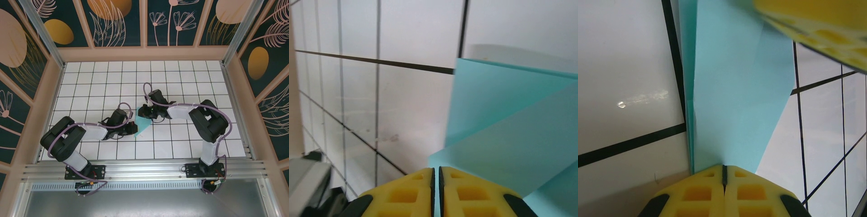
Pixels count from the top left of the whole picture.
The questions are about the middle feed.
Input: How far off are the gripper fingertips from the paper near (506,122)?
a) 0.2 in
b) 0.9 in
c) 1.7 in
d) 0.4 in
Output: c
